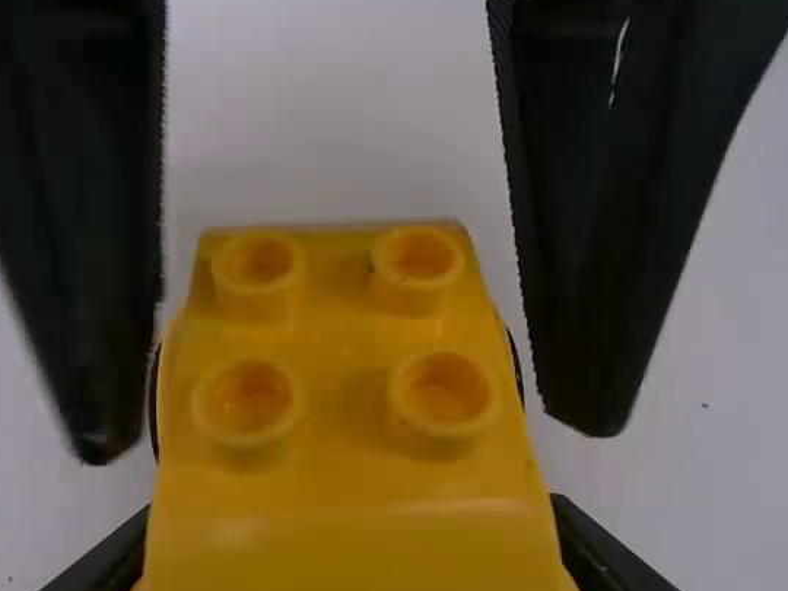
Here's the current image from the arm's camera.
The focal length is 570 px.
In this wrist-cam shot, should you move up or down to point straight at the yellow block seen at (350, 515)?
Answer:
up
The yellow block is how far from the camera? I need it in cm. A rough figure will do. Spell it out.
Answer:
five centimetres
